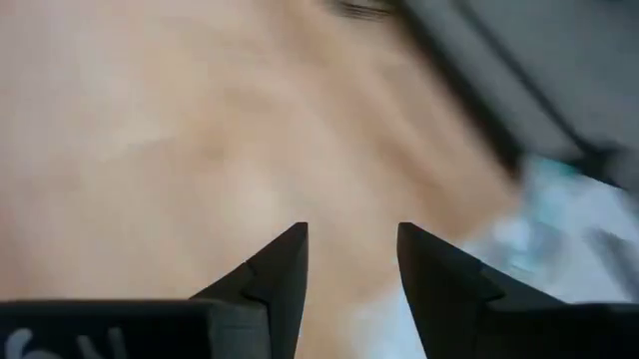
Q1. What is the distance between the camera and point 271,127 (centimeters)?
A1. Around 24.7 cm.

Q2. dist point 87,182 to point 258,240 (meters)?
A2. I'd say 0.113 m.

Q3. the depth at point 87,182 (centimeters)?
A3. The depth is 20.2 cm.

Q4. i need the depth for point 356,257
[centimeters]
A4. About 23.4 cm from the camera.

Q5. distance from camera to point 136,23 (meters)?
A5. Approximately 0.243 m.

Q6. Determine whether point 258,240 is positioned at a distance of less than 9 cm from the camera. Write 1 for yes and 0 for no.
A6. 0

